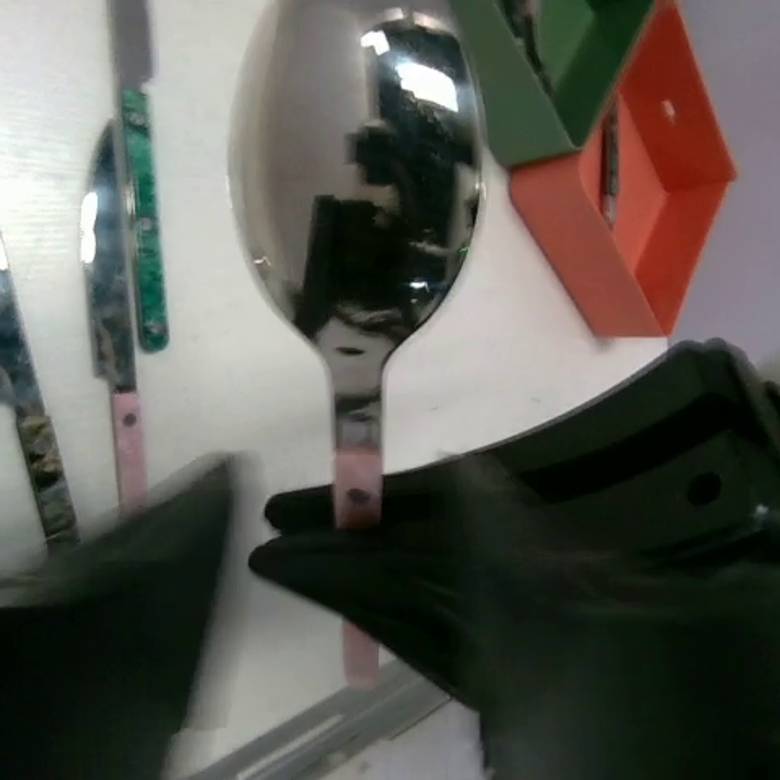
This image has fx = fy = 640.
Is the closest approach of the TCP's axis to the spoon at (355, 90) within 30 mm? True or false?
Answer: False
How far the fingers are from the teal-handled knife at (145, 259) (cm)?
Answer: ~18.6 cm
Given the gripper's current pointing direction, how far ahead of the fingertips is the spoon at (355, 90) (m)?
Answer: ~0.054 m
